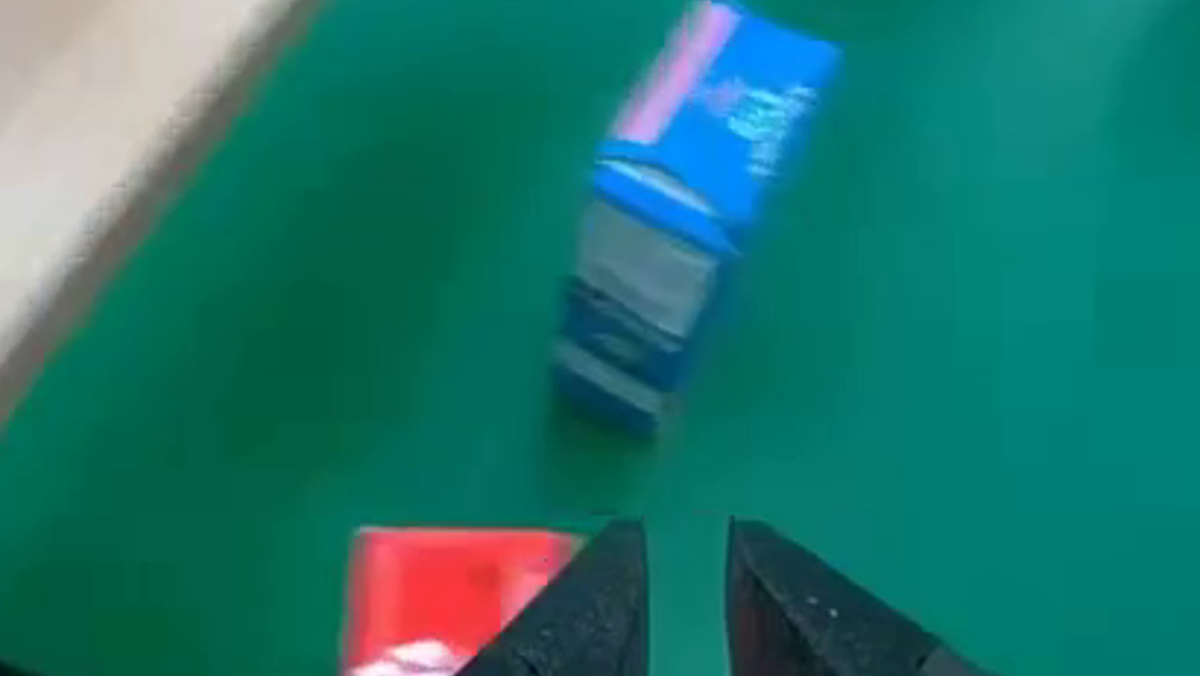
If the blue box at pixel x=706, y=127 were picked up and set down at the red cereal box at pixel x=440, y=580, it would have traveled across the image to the left.
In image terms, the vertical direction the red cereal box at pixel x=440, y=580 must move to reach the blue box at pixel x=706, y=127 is up.
